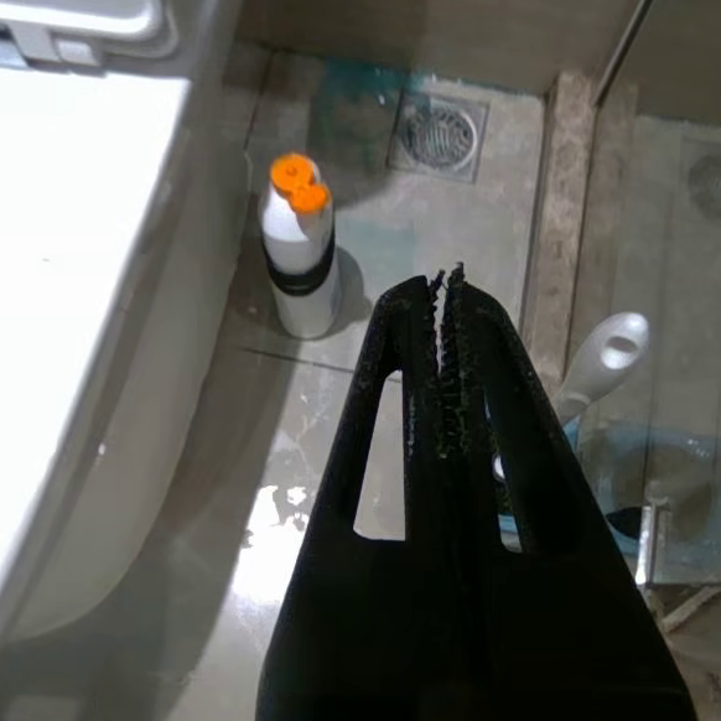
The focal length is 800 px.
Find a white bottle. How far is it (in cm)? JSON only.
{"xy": [295, 211], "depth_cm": 58.1}
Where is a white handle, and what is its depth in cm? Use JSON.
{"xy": [615, 347], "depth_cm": 37.4}
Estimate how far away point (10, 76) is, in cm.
43.3
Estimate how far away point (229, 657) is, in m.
0.734
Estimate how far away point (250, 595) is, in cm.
74.9
